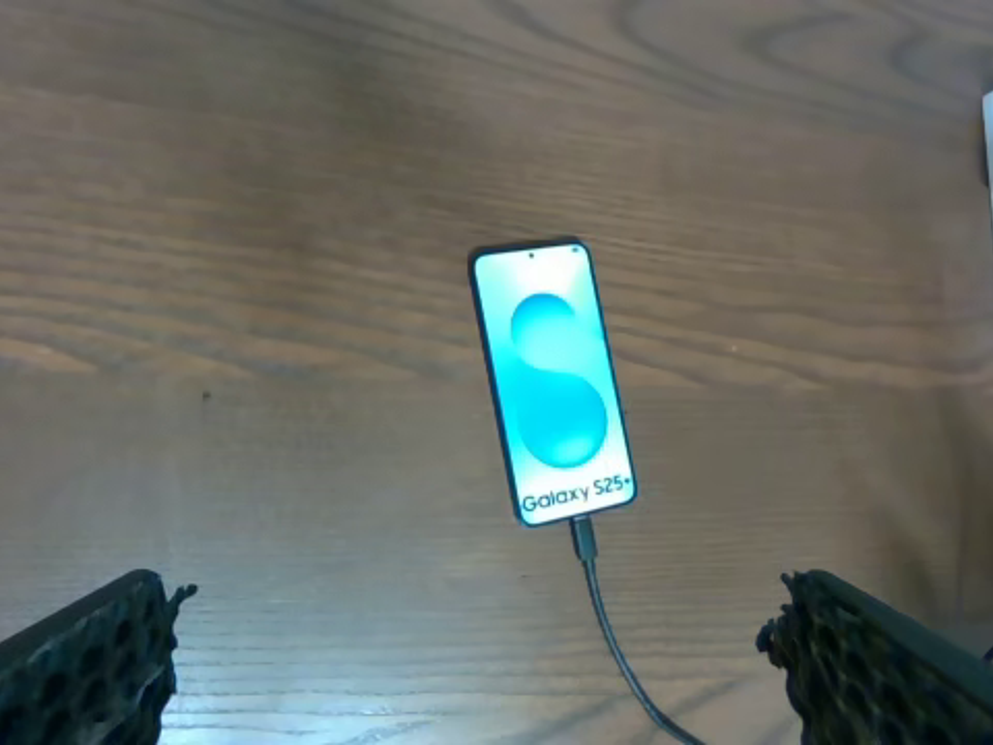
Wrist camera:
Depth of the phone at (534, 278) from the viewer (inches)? The phone at (534, 278) sits about 15.4 inches away.
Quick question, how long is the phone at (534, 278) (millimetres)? I'd put the phone at (534, 278) at 158 millimetres.
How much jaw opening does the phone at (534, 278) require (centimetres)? That'd be about 7.4 centimetres.
